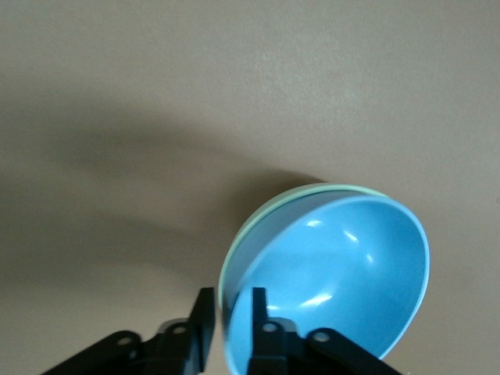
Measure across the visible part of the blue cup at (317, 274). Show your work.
True size ≈ 12.9 cm
Edge pixels: (218, 286), (429, 261)
Size in pixels = √((429 - 218)² + (286 - 261)²) = 212 px
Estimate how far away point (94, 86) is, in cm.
18.7
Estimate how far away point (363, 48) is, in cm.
20.0
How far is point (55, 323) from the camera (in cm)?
23.4
